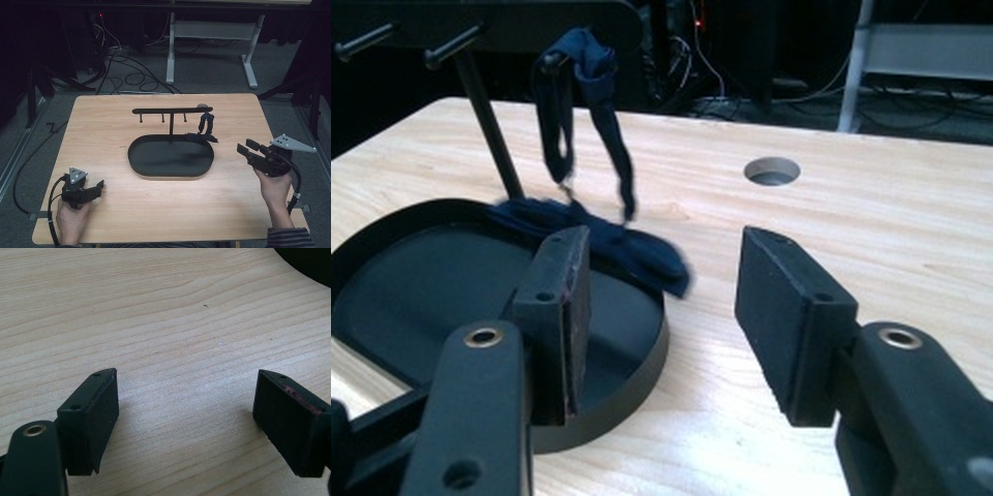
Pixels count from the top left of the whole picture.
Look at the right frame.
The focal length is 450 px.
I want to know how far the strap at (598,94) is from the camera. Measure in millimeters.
194
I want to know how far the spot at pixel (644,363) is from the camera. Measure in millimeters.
242
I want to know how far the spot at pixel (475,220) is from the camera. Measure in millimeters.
402
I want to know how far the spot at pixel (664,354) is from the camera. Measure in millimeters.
273
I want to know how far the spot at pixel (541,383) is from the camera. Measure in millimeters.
75
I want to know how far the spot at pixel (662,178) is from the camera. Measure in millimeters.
432
